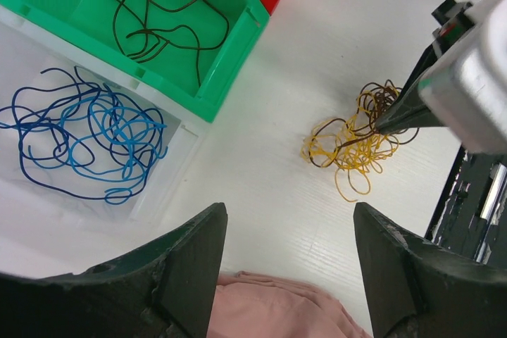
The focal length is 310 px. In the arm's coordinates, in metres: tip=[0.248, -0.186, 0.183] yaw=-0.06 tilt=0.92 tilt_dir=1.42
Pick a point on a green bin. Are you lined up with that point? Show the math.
Green bin: pixel (229, 70)
Going straight down, the gripper lands at: (271, 192)
Gap right in the picture ~ -0.040 m
Gap up in the picture ~ 0.116 m
Picture right, in the arm's axes = (cos(yaw), sin(yaw)) = (cos(-0.06), sin(-0.06)) = (0.998, -0.060)
Picture up, in the arm's axes = (-sin(yaw), cos(yaw)) = (0.060, 0.998)
Move = gap right * picture right + gap up * picture up = -0.040 * (0.998, -0.060) + 0.116 * (0.060, 0.998) = (-0.033, 0.118) m
Target = tip + move = (0.248, -0.186) + (-0.033, 0.118) = (0.215, -0.068) m
Length of the move = sqrt((-0.033)**2 + 0.118**2) = 0.123 m
Lined up (within 0.02 m)? 0.123 >= 0.02, so no
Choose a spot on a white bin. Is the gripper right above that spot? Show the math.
White bin: pixel (166, 184)
Going straight down, the gripper lands at: (271, 192)
Gap right in the picture ~ -0.097 m
Gap up in the picture ~ 0.010 m
Picture right, in the arm's axes = (cos(yaw), sin(yaw)) = (cos(-0.06), sin(-0.06)) = (0.998, -0.060)
Picture up, in the arm's axes = (-sin(yaw), cos(yaw)) = (0.060, 0.998)
Move = gap right * picture right + gap up * picture up = -0.097 * (0.998, -0.060) + 0.010 * (0.060, 0.998) = (-0.096, 0.016) m
Target = tip + move = (0.248, -0.186) + (-0.096, 0.016) = (0.152, -0.170) m
Length of the move = sqrt((-0.096)**2 + 0.016**2) = 0.097 m
Lined up (within 0.02 m)? 0.097 >= 0.02, so no
